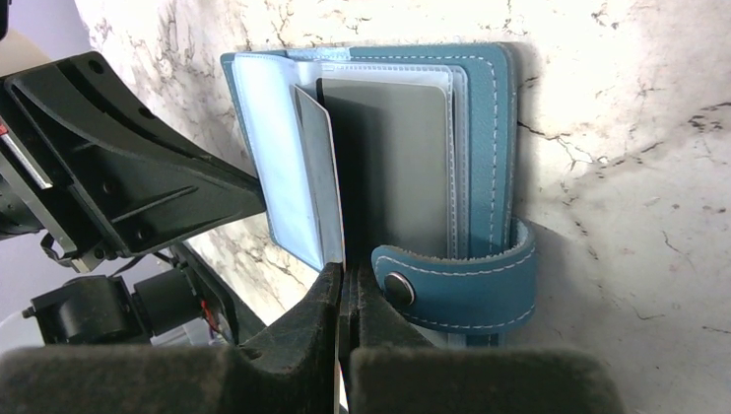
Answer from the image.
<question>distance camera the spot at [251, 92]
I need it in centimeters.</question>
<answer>approximately 18.6 centimeters</answer>
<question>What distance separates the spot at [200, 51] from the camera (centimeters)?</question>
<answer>approximately 24.8 centimeters</answer>
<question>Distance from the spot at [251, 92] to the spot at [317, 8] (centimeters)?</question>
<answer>approximately 5.4 centimeters</answer>
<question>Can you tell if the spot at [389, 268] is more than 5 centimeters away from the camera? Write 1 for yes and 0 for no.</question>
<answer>1</answer>
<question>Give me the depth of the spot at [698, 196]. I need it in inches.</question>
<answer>approximately 3.0 inches</answer>
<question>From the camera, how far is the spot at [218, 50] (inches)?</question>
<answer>approximately 8.9 inches</answer>
